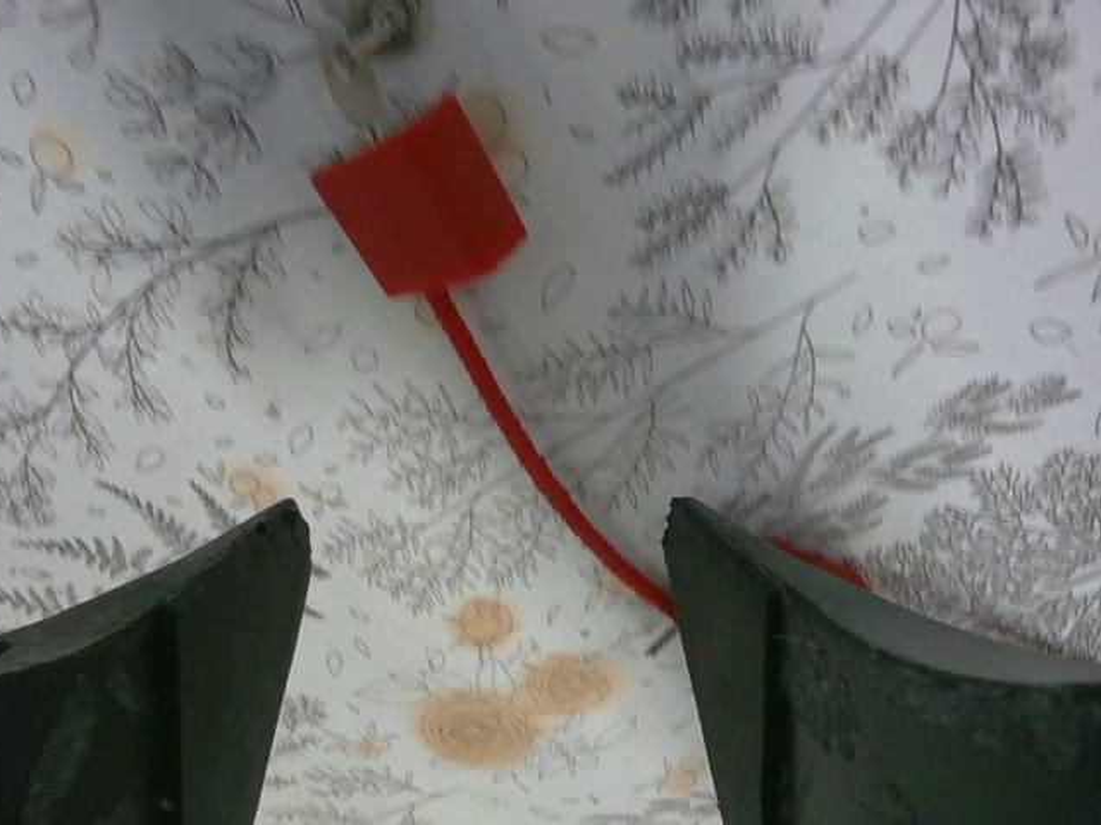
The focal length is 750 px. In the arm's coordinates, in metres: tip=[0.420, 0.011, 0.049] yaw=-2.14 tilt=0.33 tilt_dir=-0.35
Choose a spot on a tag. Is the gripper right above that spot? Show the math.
Tag: pixel (422, 198)
Going straight down, the gripper lands at: (499, 417)
Gap right in the picture ≈ -0.012 m
Gap up in the picture ≈ 0.056 m
Picture right, in the arm's axes = (cos(yaw), sin(yaw)) = (cos(-2.14), sin(-2.14)) = (-0.539, -0.842)
Picture up, in the arm's axes = (-sin(yaw), cos(yaw)) = (0.842, -0.539)
Move = gap right * picture right + gap up * picture up = -0.012 * (-0.539, -0.842) + 0.056 * (0.842, -0.539) = (0.054, -0.020) m
Goal = tip + move = (0.420, 0.011) + (0.054, -0.020) = (0.474, -0.009) m
Length of the move = sqrt(0.054^2 + (-0.020)^2) = 0.058 m
Lined up (within 0.02 m)? 0.058 >= 0.02, so no
